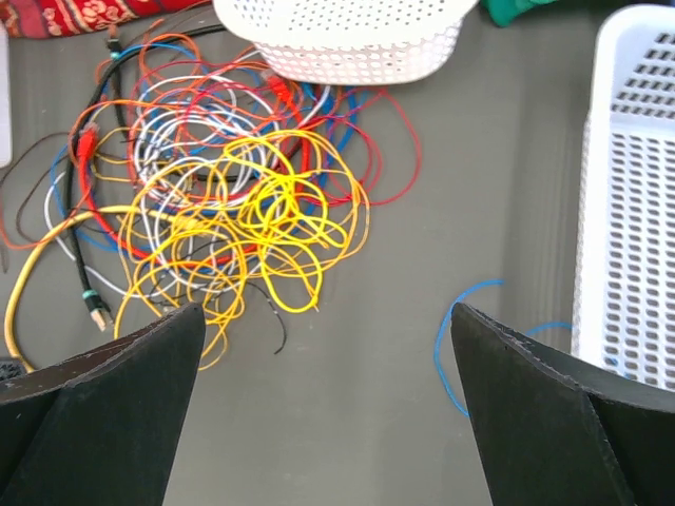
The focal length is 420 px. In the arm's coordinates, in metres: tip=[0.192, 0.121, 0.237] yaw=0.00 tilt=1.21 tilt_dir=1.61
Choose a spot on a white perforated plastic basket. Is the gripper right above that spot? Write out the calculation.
White perforated plastic basket: at (314, 41)
Spot straight below the gripper: (352, 363)
Offset right in the image ≈ -0.024 m
Offset up in the image ≈ 0.246 m
Image right, in the arm's axes = (cos(yaw), sin(yaw)) = (cos(0.00), sin(0.00)) = (1.000, 0.000)
Image up, in the arm's axes = (-sin(yaw), cos(yaw)) = (0.000, 1.000)
Move = offset right · image right + offset up · image up = -0.024 · (1.000, 0.000) + 0.246 · (0.000, 1.000) = (-0.024, 0.246) m
Goal = tip + move = (0.192, 0.121) + (-0.024, 0.246) = (0.168, 0.367) m
Distance to move = √((-0.024)² + 0.246²) = 0.247 m
Lined up (within 0.02 m)? 0.247 ≥ 0.02, so no
